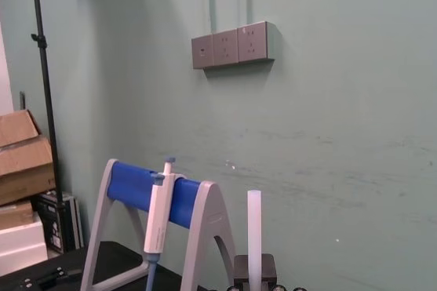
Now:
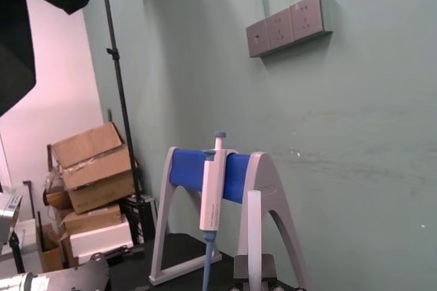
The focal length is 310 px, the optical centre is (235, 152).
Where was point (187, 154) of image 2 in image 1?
[129, 170]
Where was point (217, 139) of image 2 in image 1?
[167, 163]
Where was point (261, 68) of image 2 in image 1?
[203, 81]
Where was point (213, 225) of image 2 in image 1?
[157, 248]
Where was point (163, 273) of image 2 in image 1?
[94, 288]
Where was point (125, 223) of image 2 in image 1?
[38, 222]
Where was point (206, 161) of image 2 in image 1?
[155, 186]
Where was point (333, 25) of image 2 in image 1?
[276, 54]
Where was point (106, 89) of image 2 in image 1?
[20, 69]
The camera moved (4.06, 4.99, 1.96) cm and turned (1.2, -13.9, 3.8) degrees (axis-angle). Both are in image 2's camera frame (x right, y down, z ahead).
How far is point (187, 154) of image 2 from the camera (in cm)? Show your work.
In image 1: (129, 170)
Lens distortion: small
With the camera's turn undone = (129, 170) rotated by (-1.2, 13.9, -3.8) degrees = (209, 180)
Disparity in y = 180 - 154 = 26 px
Pixels from centre = 180 - 152 = 28 px
Depth = (focal length × move down - pixels from centre × move ahead) / disparity = (310 × 4.99 - 28 × 1.96) / 26 = (1546.9 - 54.88) / 26 = 1492.02 / 26 = 57.4 cm
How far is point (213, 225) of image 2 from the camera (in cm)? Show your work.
In image 1: (157, 248)
Lens distortion: small
With the camera's turn undone = (157, 248) rotated by (-1.2, 13.9, -3.8) degrees = (240, 255)
Disparity in y = 255 - 225 = 30 px
Pixels from centre = 255 - 152 = 103 px
Depth = (focal length × move down - pixels from centre × move ahead) / disparity = (310 × 4.99 - 103 × 1.96) / 30 = (1546.9 - 201.88) / 30 = 1345.02 / 30 = 44.8 cm
